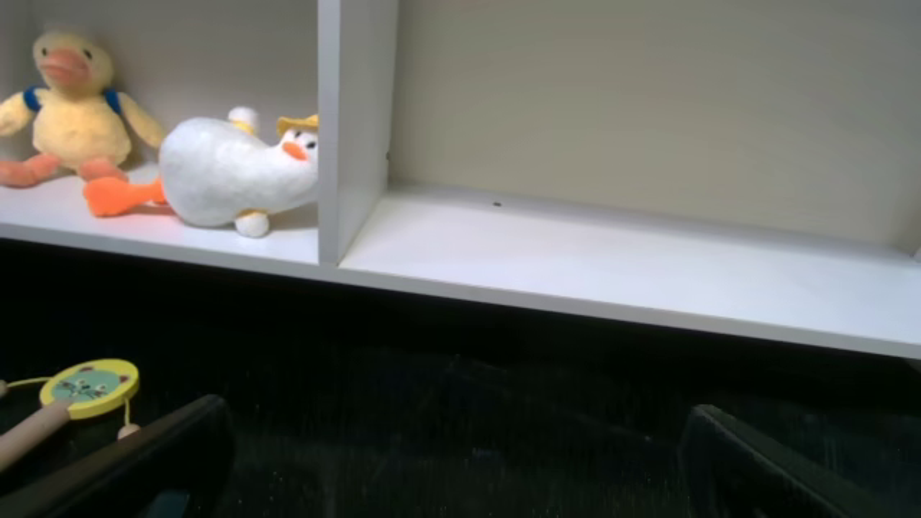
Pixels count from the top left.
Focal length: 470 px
Distance from the fingertips to the white divider at (343, 98): 0.233 m.
